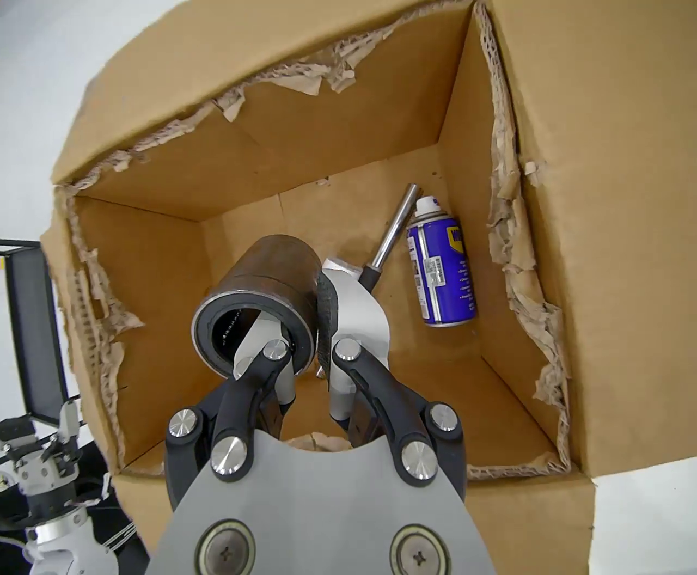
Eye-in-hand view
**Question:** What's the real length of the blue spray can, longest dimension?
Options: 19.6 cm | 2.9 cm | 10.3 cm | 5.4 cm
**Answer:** 10.3 cm

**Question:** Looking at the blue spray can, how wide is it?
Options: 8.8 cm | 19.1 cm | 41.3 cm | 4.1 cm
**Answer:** 4.1 cm

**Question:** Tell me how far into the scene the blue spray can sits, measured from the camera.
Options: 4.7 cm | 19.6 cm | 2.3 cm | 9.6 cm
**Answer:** 19.6 cm

